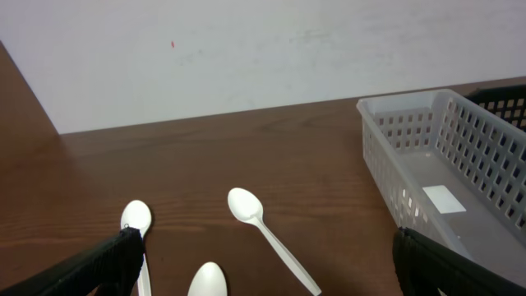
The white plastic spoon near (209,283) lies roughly 193 mm from the fingertips.
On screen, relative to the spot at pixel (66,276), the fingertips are higher.
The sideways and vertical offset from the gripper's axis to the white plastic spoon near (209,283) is 52 mm to the left and 156 mm down.
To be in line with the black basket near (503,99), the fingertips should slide 312 mm to the right.
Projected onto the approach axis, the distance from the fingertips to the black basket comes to 268 mm.
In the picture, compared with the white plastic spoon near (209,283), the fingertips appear higher.
